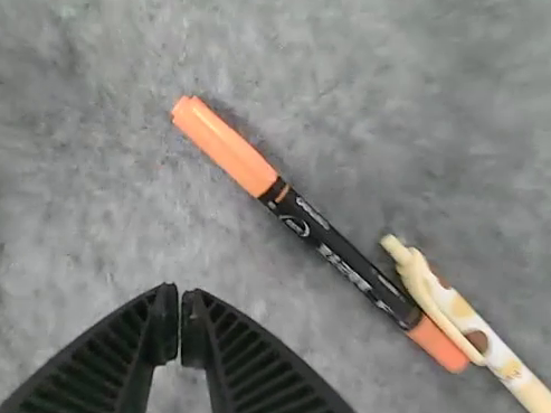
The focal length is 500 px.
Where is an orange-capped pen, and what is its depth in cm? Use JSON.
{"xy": [230, 151], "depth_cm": 17.0}
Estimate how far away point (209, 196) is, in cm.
18.4
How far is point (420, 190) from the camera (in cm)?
19.4
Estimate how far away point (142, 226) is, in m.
0.182
